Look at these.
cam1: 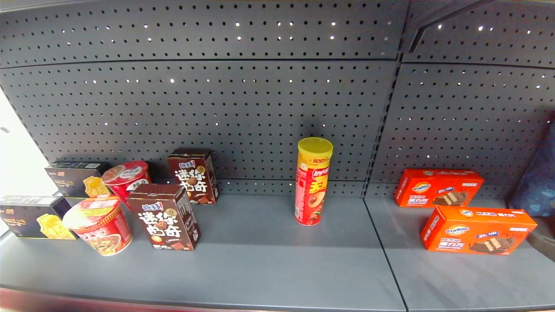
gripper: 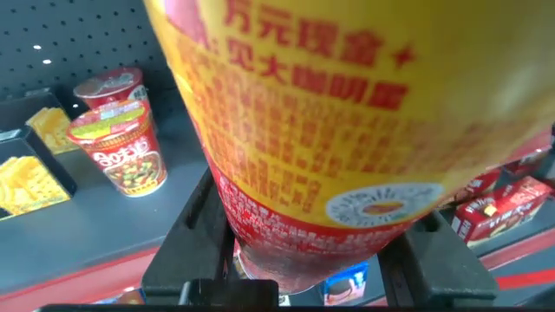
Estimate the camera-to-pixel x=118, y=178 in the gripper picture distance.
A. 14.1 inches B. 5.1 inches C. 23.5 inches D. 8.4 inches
A
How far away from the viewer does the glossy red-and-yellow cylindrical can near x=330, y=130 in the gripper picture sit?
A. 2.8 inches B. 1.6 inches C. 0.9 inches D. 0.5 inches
B
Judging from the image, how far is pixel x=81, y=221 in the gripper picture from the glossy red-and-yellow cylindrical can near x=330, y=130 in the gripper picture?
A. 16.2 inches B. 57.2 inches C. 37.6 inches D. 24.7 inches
A
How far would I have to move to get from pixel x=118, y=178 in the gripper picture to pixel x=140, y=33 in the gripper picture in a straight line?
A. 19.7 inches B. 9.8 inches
B
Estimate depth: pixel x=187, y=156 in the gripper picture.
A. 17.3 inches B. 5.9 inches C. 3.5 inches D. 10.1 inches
A
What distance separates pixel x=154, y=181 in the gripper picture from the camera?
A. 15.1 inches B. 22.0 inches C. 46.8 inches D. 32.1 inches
A
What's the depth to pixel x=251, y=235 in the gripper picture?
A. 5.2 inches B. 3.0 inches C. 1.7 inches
B
